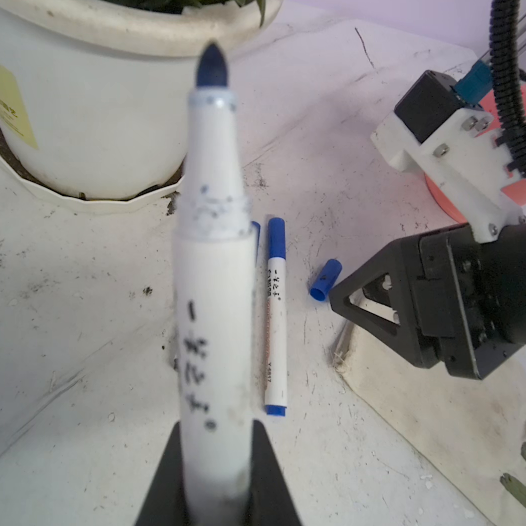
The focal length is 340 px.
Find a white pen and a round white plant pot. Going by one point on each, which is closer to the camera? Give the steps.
White pen: pixel (214, 243), depth: about 4.9 cm
Round white plant pot: pixel (87, 67), depth: about 13.3 cm
Compare the depths: 4.9 < 13.3
Closer: white pen
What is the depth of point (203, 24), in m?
0.12
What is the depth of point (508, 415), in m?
0.28
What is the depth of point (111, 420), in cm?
19.0
